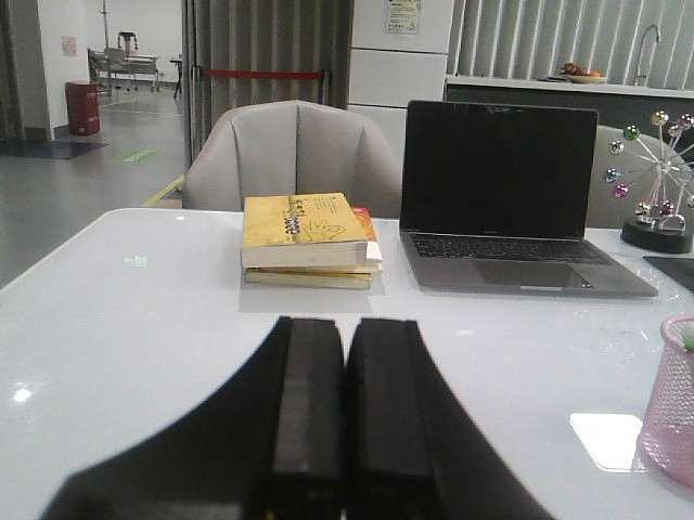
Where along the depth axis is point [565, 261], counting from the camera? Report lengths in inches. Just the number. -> 29.9
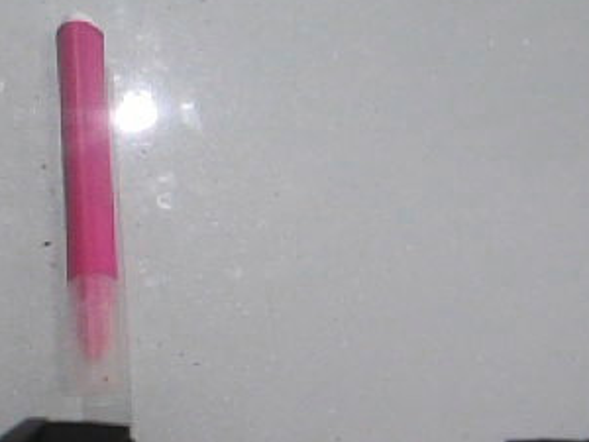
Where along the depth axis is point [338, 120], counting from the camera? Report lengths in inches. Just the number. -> 13.3
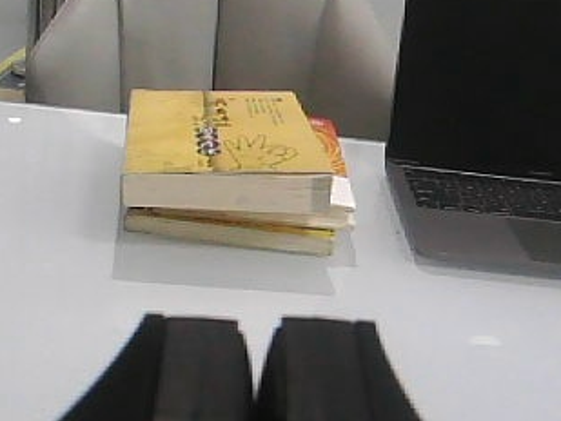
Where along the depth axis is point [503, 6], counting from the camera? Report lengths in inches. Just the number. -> 32.2
